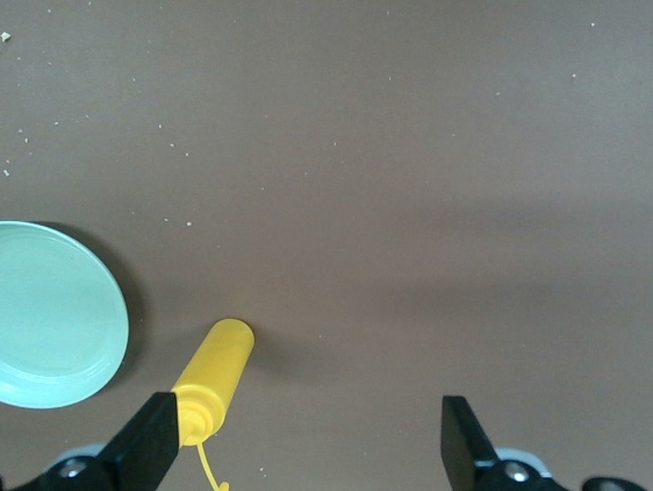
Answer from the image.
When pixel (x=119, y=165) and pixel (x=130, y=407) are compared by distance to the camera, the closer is pixel (x=119, y=165).
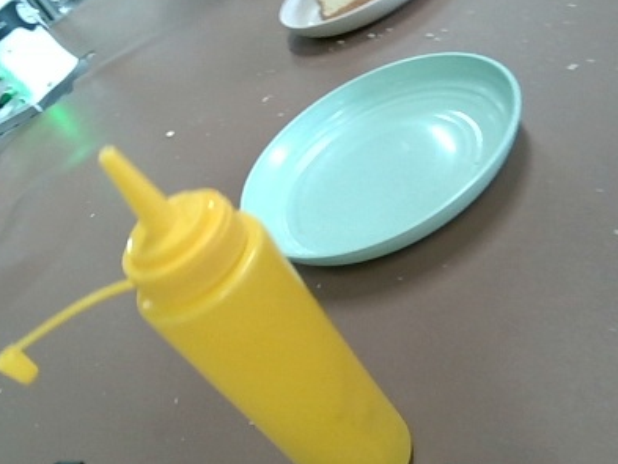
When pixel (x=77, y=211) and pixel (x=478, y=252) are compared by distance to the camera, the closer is pixel (x=478, y=252).
